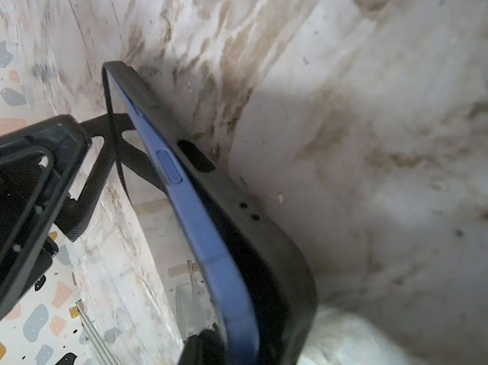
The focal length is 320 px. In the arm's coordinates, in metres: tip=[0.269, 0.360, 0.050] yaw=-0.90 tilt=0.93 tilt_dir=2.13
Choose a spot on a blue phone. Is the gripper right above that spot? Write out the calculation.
Blue phone: at (206, 240)
Where the gripper would land: (296, 299)
Error right in the picture: about -0.001 m
Error up in the picture: about 0.037 m
Picture right, in the arm's axes = (cos(yaw), sin(yaw)) = (cos(-0.90), sin(-0.90)) = (0.622, -0.783)
Picture up, in the arm's axes = (-sin(yaw), cos(yaw)) = (0.783, 0.622)
Move = error right * picture right + error up * picture up = -0.001 * (0.622, -0.783) + 0.037 * (0.783, 0.622) = (0.028, 0.024) m
Goal = tip + move = (0.269, 0.360) + (0.028, 0.024) = (0.297, 0.384) m
Length of the move = sqrt(0.028^2 + 0.024^2) = 0.037 m
Lined up (within 0.02 m)? 0.037 >= 0.02, so no
